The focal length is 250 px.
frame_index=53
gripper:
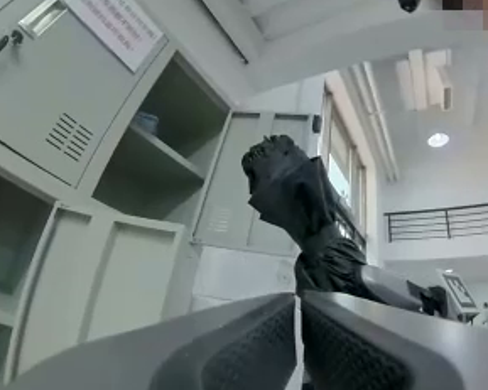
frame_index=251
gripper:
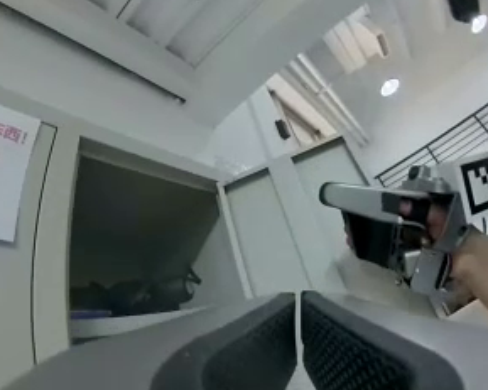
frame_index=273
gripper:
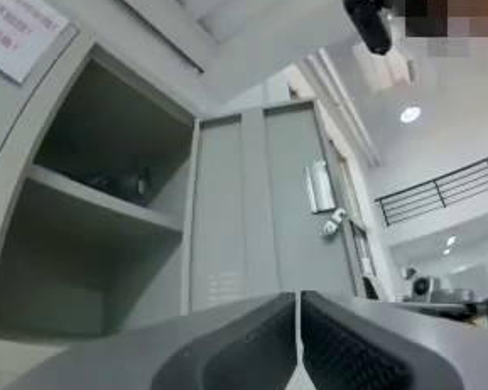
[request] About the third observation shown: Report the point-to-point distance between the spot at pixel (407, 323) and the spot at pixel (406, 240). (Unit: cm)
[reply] 646 cm.
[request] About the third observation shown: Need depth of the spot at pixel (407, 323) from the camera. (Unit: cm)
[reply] 7 cm.
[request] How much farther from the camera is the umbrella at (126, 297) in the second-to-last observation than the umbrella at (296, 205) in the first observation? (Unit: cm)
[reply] 9 cm.
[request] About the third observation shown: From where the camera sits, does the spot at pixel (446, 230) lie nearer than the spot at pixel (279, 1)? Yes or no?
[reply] No.
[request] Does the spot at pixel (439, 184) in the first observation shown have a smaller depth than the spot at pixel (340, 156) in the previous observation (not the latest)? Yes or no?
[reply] No.
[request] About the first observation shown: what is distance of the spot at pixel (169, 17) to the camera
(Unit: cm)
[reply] 114 cm.
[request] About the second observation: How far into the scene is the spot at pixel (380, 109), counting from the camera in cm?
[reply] 530 cm.
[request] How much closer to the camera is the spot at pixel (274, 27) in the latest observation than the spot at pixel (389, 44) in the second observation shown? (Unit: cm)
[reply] 264 cm.
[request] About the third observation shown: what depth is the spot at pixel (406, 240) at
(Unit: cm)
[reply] 522 cm.
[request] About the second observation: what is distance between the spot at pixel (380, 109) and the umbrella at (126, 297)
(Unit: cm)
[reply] 641 cm.
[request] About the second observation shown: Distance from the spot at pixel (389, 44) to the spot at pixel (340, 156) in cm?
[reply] 502 cm.
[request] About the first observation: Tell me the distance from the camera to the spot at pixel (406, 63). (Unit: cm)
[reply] 336 cm.
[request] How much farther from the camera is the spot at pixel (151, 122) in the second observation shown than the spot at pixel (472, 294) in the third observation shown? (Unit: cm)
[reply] 99 cm.
